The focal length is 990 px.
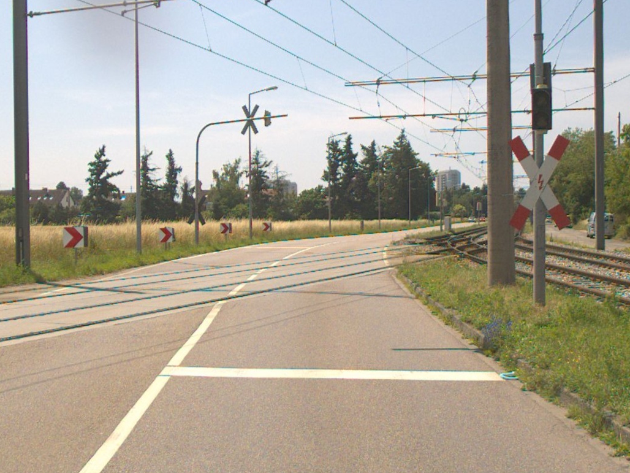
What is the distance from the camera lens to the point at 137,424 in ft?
23.3

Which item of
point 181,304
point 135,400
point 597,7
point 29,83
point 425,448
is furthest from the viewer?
point 597,7

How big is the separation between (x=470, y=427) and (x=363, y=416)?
80 centimetres

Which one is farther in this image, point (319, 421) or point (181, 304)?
point (181, 304)

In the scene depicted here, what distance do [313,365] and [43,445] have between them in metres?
3.79

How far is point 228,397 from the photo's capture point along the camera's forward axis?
8.04 m

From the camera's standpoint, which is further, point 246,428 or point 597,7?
point 597,7

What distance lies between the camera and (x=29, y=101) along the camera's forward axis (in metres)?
22.7

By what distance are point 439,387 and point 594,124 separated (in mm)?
36929

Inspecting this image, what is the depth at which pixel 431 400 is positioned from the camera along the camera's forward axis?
8.16 meters

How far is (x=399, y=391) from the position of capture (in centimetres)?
850

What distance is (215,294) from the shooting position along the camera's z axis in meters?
17.9

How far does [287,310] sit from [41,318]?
3572 mm

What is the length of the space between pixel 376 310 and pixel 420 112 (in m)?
30.7

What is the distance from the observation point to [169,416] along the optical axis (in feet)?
24.3

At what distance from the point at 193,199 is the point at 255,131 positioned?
3999 millimetres

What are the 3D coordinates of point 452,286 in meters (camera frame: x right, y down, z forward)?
(2.37, 0.83, 17.18)

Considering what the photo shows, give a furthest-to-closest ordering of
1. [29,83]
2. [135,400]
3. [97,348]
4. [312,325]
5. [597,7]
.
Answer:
[597,7]
[29,83]
[312,325]
[97,348]
[135,400]

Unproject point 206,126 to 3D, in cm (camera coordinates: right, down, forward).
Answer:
(-476, -459, 4323)

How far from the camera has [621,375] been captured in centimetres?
767

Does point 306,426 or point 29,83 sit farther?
point 29,83

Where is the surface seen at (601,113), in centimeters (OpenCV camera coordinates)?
(1256, -514, 4352)

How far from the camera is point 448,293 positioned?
15597mm
